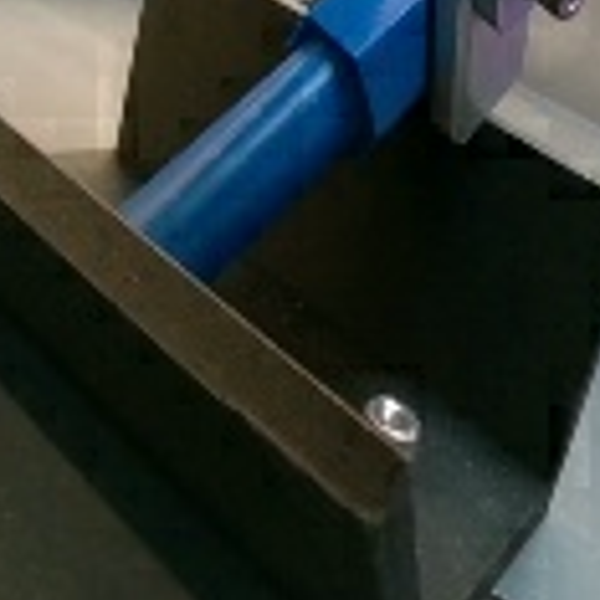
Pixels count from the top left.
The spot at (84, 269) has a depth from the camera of 9 cm.
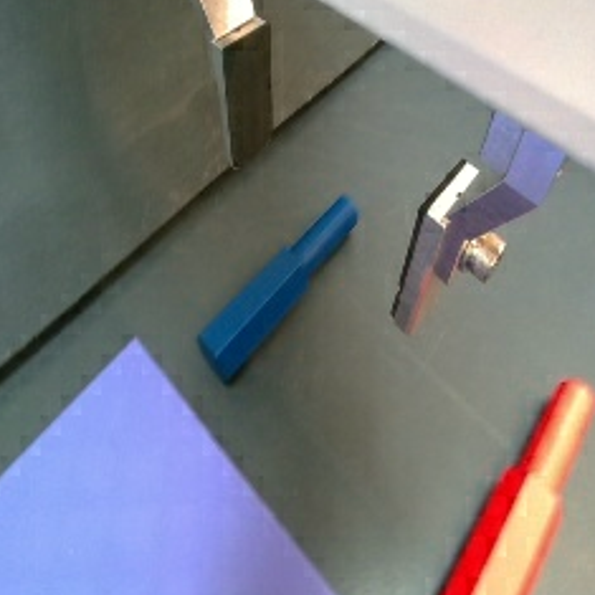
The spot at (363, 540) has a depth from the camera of 16 cm.
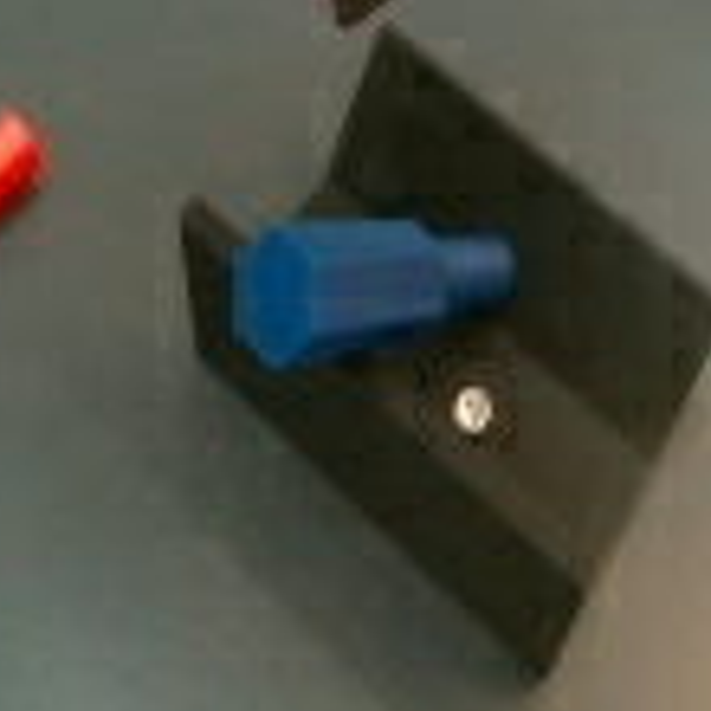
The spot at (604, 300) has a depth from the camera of 28 cm.
